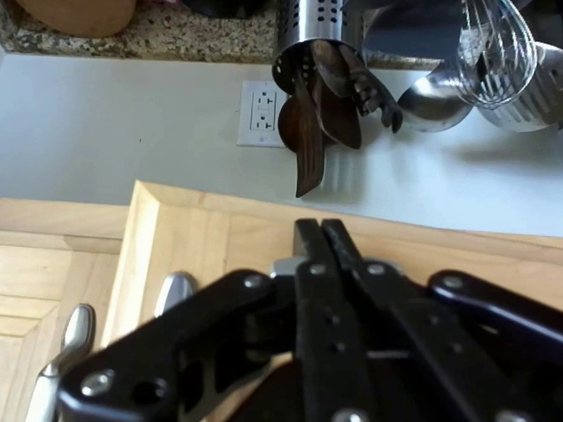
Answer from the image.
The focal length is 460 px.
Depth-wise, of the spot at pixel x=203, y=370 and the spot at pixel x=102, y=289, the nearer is the spot at pixel x=203, y=370.
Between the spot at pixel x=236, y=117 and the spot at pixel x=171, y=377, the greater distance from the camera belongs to the spot at pixel x=236, y=117.
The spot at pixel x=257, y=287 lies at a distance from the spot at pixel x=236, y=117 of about 56.7 cm.
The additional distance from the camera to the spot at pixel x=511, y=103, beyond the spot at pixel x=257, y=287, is 40.5 cm.
